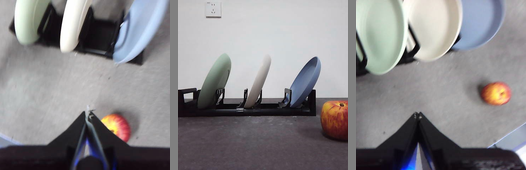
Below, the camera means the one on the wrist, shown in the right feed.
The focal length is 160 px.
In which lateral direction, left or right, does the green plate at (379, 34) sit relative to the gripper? left
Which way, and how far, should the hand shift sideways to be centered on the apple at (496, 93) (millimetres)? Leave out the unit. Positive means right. 220
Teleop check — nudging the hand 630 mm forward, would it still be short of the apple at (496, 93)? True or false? false
